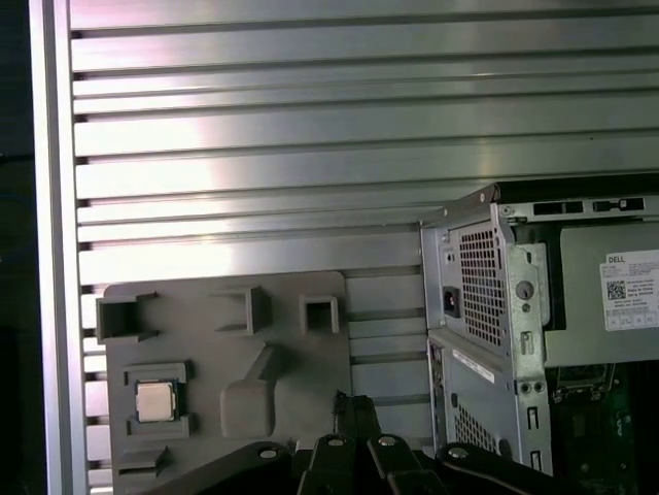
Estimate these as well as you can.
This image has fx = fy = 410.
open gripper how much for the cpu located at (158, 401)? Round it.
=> ~3 centimetres
